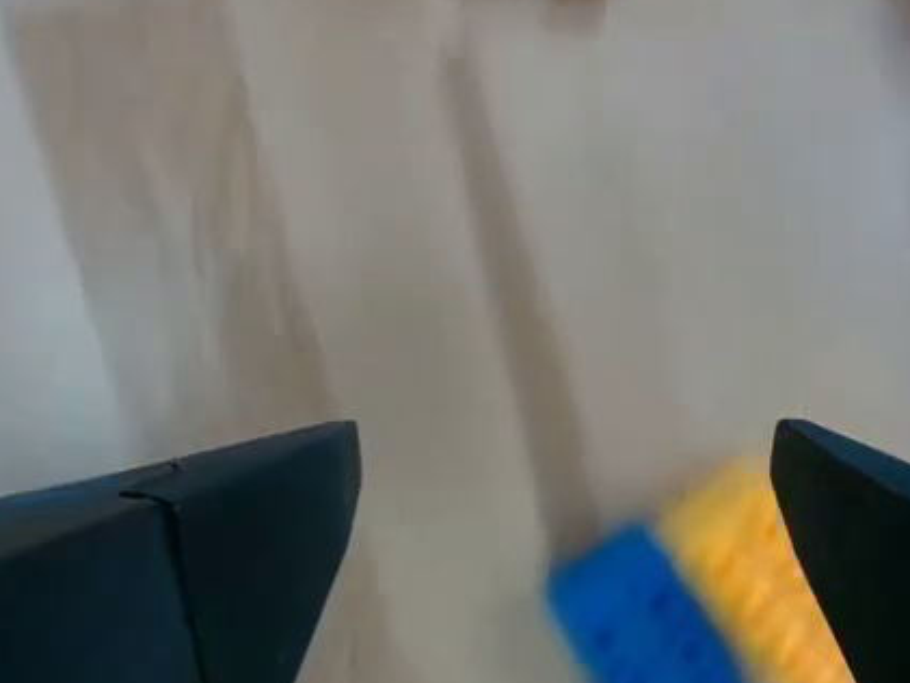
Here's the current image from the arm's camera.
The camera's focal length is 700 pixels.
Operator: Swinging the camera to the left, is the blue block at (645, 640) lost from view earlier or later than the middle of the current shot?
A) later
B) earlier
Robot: B
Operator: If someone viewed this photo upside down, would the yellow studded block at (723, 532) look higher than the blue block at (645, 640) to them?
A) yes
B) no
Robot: B
